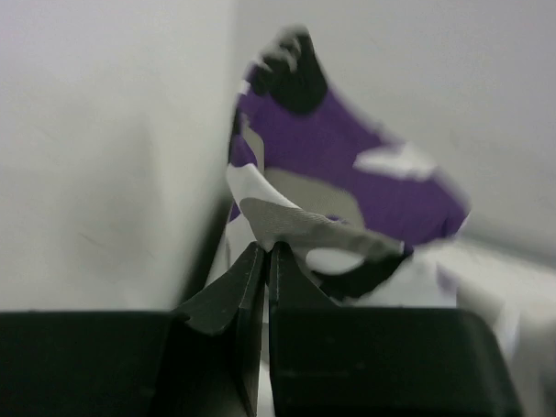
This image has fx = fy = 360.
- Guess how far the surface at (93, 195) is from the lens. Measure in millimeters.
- 274 mm
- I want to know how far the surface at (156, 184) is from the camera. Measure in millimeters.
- 385 mm
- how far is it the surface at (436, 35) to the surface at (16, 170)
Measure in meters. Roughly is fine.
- 0.48 m
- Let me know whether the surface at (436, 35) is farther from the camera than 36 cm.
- Yes
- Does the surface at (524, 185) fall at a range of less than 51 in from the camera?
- Yes
